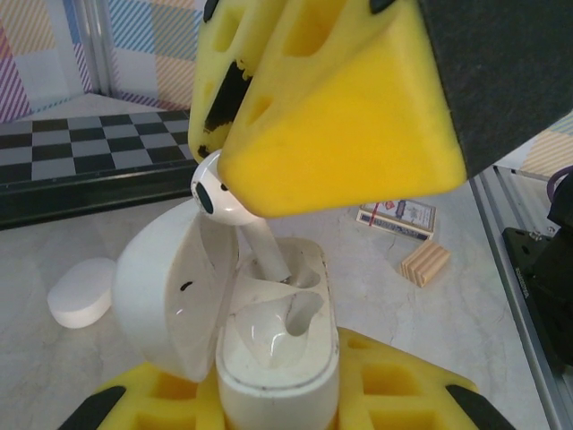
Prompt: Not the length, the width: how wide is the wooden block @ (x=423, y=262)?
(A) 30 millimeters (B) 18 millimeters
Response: A

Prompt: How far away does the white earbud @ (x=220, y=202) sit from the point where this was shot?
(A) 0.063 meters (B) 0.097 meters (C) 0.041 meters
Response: A

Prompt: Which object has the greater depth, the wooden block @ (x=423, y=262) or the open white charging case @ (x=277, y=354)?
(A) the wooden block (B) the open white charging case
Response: A

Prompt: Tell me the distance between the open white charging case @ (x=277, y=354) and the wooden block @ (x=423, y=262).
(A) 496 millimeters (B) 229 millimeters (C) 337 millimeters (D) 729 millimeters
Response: C

